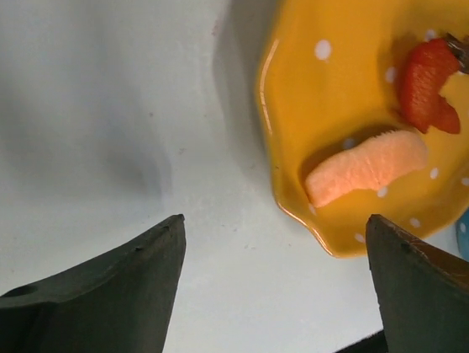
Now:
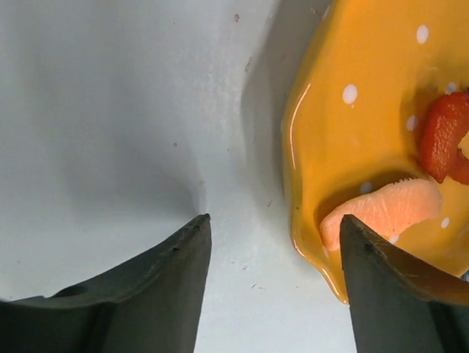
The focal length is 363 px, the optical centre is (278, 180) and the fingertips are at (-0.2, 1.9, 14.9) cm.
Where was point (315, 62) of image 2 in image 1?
[282, 21]
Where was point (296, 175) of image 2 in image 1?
[273, 136]
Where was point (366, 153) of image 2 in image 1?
[346, 108]
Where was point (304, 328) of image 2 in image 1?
[301, 284]
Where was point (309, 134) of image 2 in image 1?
[284, 94]
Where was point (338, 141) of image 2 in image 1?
[315, 99]
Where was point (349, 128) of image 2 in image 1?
[325, 84]
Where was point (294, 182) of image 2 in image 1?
[272, 143]
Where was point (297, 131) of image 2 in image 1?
[271, 92]
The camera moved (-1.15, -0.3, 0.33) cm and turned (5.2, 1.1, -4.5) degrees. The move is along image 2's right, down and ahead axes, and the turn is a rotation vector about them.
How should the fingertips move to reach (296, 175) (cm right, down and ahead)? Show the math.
Match in image 1: (273, 136)
Lens distortion: small
With the camera's turn undone = (273, 136) rotated by (-5.2, -1.1, 4.5) degrees = (268, 169)
Shift in x = 268 - 296 = -28 px
Pixels from centre = 268 - 278 = -10 px
Depth = (focal length * move right - pixels from centre * move ahead) / shift = (363 * (-1.15) - (-10) * 0.33) / (-28) = (-417.45 - (-3.3)) / (-28) = -414.15 / (-28) = 14.8 cm
Right of the camera = (x - centre x) * depth / focal length = (296 - 278) * 14.8 / 363 = 0.7 cm
Down from the camera = (y - centre y) * depth / focal length = (175 - 180) * 14.8 / 363 = -0.2 cm
Offset = (right, down, depth) - fingertips = (0.7, -0.2, 14.8) - (-0.2, 1.9, 14.9) = (0.9, -2.1, -0.1) cm
Would the fingertips close on that exact spot? no
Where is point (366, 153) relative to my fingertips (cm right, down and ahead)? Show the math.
Match in image 1: (346, 108)
Lens distortion: small
With the camera's turn undone = (346, 108) rotated by (-5.2, -1.1, 4.5) degrees = (342, 147)
Shift in x = 342 - 366 = -24 px
Pixels from centre = 342 - 278 = 64 px
Depth = (focal length * move right - pixels from centre * move ahead) / shift = (363 * (-1.15) - 64 * 0.33) / (-24) = (-417.45 - 21.12) / (-24) = -438.57 / (-24) = 18.3 cm
Right of the camera = (x - centre x) * depth / focal length = (366 - 278) * 18.3 / 363 = 4.4 cm
Down from the camera = (y - centre y) * depth / focal length = (153 - 180) * 18.3 / 363 = -1.4 cm
Offset = (right, down, depth) - fingertips = (4.4, -1.4, 18.3) - (-0.2, 1.9, 14.9) = (4.6, -3.3, 3.4) cm
Would the fingertips close on that exact spot? no
